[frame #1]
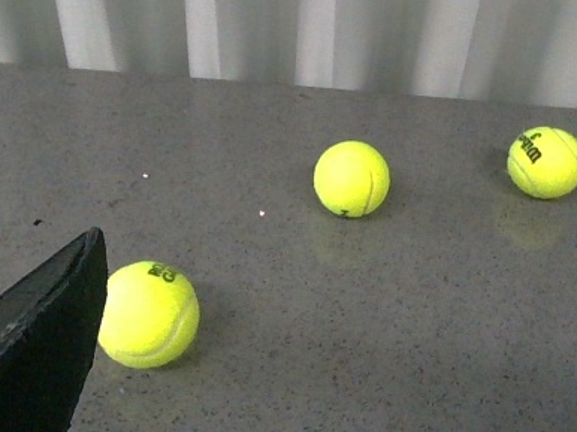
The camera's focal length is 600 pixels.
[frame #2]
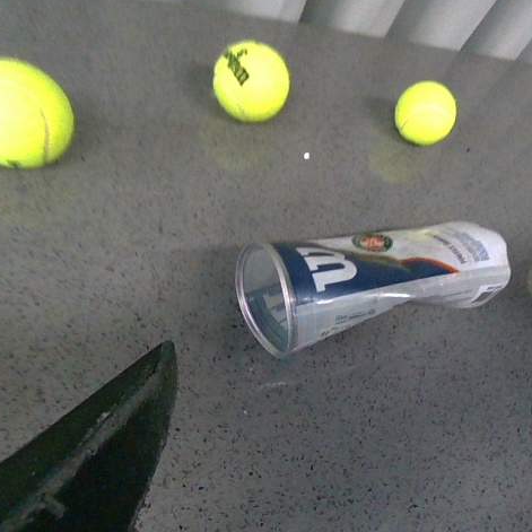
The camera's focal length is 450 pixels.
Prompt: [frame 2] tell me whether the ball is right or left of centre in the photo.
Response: left

